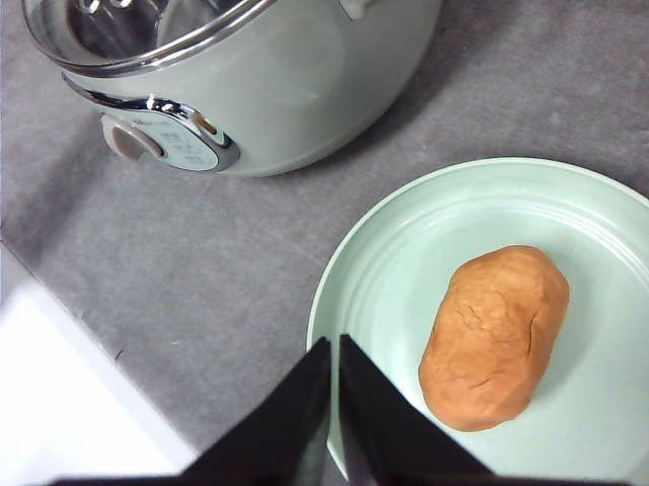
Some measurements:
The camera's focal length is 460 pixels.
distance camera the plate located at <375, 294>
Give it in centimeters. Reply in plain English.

Relative to the camera, the plate located at <375, 294> sits at a depth of 27.5cm.

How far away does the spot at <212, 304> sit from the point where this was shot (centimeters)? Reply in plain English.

The distance from the camera to the spot at <212, 304> is 32.7cm.

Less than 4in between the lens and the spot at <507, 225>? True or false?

False.

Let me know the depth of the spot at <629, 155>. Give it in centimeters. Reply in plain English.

The spot at <629, 155> appears at a camera distance of 25.3cm.

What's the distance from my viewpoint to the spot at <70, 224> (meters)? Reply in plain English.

The spot at <70, 224> appears at a camera distance of 0.411m.

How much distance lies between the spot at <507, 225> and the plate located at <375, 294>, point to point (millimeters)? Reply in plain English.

The spot at <507, 225> and the plate located at <375, 294> sit about 85mm from each other.

